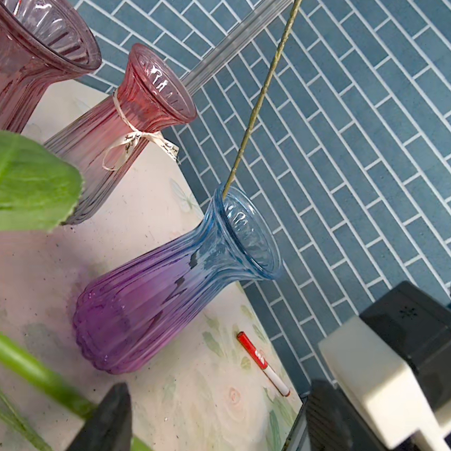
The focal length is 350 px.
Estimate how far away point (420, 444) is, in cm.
11.0
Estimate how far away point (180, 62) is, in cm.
86.0
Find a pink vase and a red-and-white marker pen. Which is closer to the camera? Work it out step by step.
Pink vase: pixel (28, 45), depth ≈ 24.0 cm
Red-and-white marker pen: pixel (254, 352), depth ≈ 65.0 cm
Depths: 24.0 < 65.0
Closer to the camera: pink vase
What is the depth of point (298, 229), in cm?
80.3
